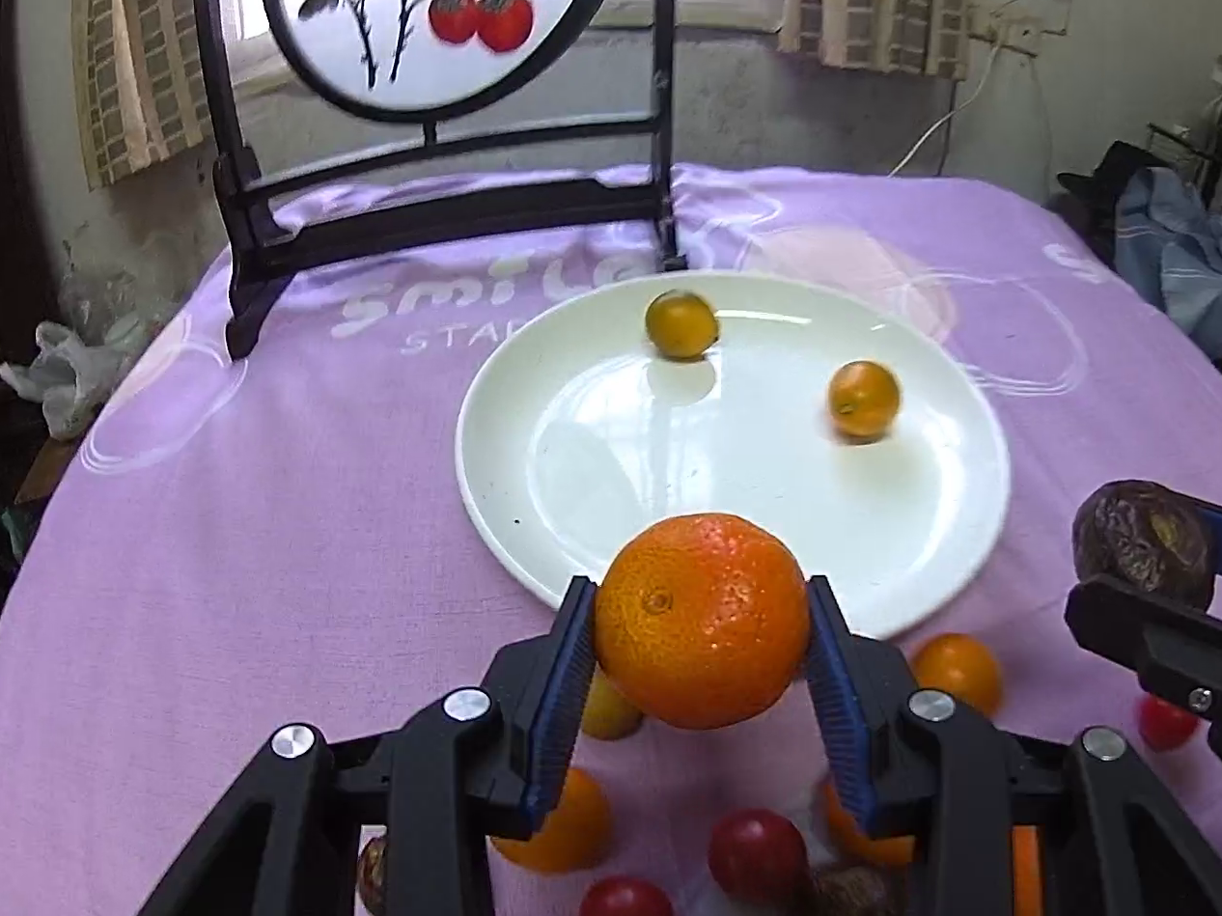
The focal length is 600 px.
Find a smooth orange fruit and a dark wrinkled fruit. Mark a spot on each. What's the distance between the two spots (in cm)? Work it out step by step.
Smooth orange fruit: pixel (703, 602), depth ≈ 10.1 cm
Dark wrinkled fruit: pixel (1137, 533), depth ≈ 10.5 cm
Offset across the image ≈ 9.7 cm
Depth offset = 10.5 − 10.1 = 0.4 cm
Straight-line distance = √(offset across the image² + depth offset²) = √(9.7² + 0.4²) = 9.7 cm
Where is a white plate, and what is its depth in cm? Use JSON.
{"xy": [585, 436], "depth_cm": 28.9}
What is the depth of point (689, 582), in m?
0.10
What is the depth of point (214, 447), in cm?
26.9
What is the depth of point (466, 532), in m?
0.25
